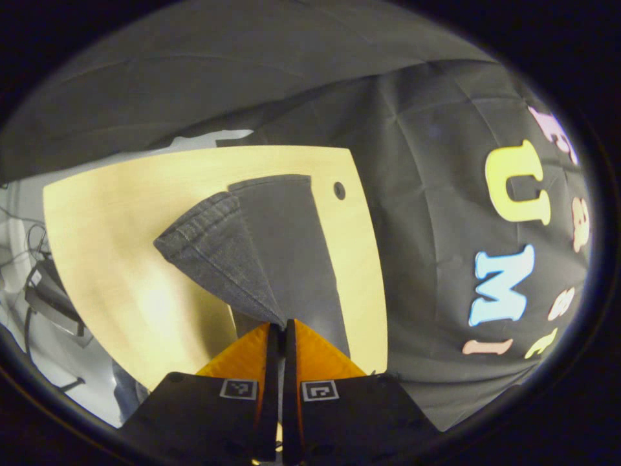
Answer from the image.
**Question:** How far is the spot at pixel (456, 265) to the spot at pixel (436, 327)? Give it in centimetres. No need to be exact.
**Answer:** 44

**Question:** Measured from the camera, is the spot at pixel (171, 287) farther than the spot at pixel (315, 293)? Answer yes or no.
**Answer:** no

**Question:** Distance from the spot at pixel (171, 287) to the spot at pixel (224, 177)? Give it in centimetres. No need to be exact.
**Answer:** 27

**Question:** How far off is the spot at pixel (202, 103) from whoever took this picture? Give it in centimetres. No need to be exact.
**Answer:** 73

